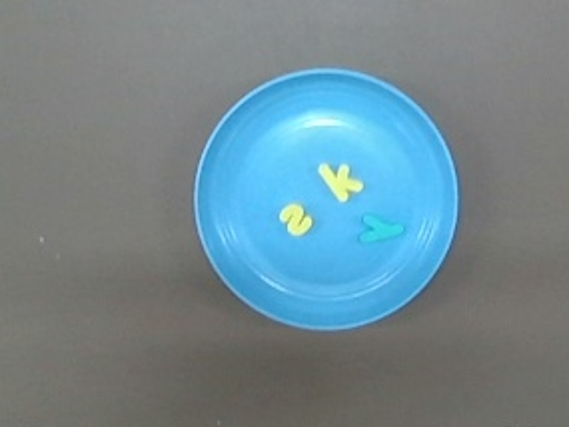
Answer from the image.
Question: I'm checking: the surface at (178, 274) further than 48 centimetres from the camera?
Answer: Yes

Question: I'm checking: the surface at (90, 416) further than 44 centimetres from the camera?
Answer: Yes

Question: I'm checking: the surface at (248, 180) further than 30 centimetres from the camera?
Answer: Yes

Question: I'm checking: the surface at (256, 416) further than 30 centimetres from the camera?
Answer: Yes

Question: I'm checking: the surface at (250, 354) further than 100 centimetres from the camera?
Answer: No

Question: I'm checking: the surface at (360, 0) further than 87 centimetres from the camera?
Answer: No

